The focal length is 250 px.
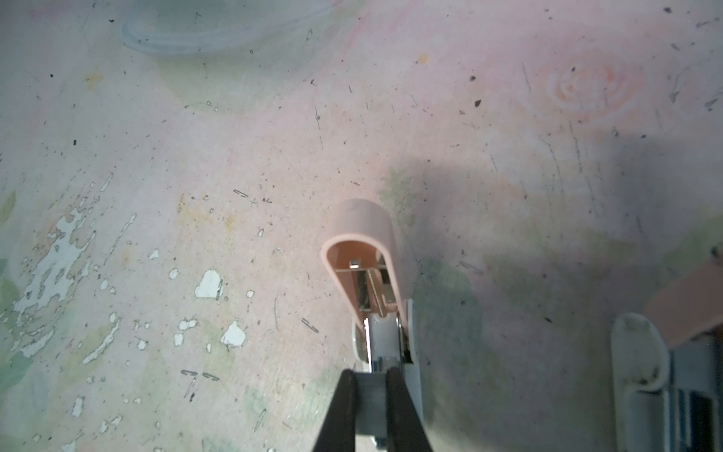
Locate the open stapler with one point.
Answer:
(364,234)

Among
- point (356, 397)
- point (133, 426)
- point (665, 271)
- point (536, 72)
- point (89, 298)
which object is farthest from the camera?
point (89, 298)

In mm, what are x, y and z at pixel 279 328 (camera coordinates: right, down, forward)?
(-51, 50, 149)

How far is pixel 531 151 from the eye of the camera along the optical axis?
0.434ft

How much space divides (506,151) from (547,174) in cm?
2.2

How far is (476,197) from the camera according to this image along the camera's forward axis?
0.443ft

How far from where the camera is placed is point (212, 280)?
6.51 inches

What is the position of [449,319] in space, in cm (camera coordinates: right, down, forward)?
(4.1, 3.9, 12.8)

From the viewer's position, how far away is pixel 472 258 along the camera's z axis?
0.428 feet

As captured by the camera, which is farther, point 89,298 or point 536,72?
point 89,298

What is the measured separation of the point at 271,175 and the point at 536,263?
159 mm

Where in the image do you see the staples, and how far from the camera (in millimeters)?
(369, 403), 79 millimeters

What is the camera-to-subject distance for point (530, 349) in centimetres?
11.8

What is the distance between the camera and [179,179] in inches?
7.35

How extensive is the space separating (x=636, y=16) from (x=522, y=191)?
4.09 inches

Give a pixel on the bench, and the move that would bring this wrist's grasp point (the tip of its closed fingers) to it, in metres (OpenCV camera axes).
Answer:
(196, 136), offset (-0.126, -0.120, 0.095)

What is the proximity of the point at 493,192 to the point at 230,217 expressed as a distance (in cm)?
16.2

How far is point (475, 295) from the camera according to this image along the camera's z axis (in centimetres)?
12.7

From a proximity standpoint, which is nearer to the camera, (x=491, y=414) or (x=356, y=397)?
(x=356, y=397)

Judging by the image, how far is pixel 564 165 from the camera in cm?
12.8
